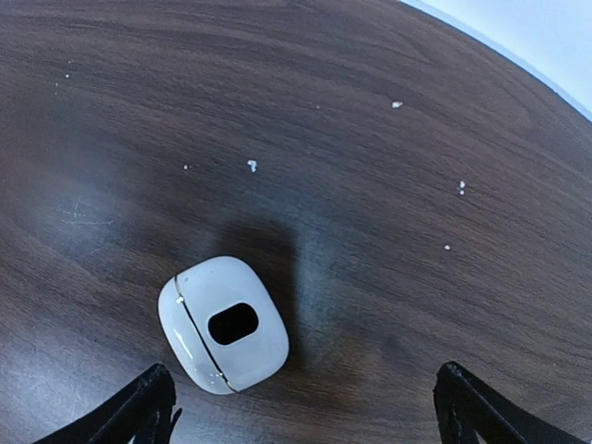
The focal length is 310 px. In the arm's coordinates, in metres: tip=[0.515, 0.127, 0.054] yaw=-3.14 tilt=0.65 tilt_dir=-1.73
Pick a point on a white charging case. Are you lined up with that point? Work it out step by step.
White charging case: at (223, 326)
Where the gripper would land if it went straight down: (294, 361)
Offset right in the picture ≈ -0.028 m
Offset up in the picture ≈ 0.019 m
Picture right, in the arm's axes = (cos(yaw), sin(yaw)) = (cos(-3.14), sin(-3.14)) = (-1.000, -0.002)
Picture up, in the arm's axes = (-sin(yaw), cos(yaw)) = (0.002, -1.000)
Move = offset right · picture right + offset up · picture up = -0.028 · (-1.000, -0.002) + 0.019 · (0.002, -1.000) = (0.028, -0.019) m
New position = tip + move = (0.515, 0.127) + (0.028, -0.019) = (0.543, 0.108) m
Distance to move = √(0.028² + (-0.019)²) = 0.034 m
Lined up (within 0.02 m)? 0.034 ≥ 0.02, so no
